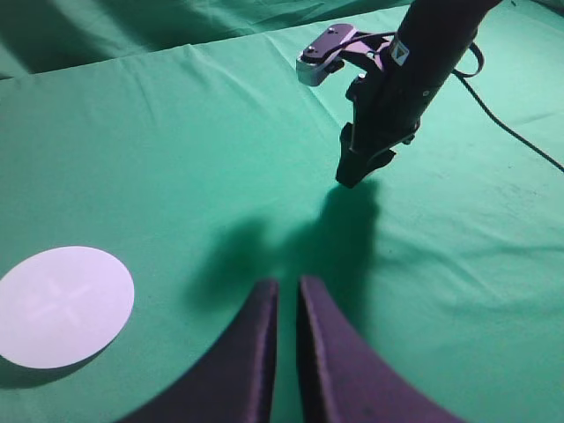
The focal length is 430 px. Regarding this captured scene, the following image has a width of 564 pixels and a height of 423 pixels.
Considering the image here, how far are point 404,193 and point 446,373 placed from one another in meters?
0.198

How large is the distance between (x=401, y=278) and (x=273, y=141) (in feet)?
0.762

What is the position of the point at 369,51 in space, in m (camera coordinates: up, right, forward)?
(0.120, 0.073, 0.362)

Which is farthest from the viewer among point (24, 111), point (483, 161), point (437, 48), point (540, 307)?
point (24, 111)

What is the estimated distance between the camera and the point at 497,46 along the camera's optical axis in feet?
2.305

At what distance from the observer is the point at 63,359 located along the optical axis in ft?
1.148

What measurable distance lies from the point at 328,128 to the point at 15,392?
1.389 ft

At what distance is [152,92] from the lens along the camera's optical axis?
60.7 centimetres

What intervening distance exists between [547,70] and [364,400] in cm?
74.1

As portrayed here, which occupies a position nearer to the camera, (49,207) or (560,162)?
(49,207)

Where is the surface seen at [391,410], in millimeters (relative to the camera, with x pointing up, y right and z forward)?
(-31, 16, 63)

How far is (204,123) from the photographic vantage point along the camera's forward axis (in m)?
0.563

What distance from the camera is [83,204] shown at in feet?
1.535

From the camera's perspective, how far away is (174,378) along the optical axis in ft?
1.145

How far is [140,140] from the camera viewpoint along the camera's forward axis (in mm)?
538

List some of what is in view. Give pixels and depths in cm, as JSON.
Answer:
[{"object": "flat white plate", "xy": [62, 304], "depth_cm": 38.2}]

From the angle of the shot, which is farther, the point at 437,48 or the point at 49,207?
the point at 49,207

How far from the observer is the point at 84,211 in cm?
46.1
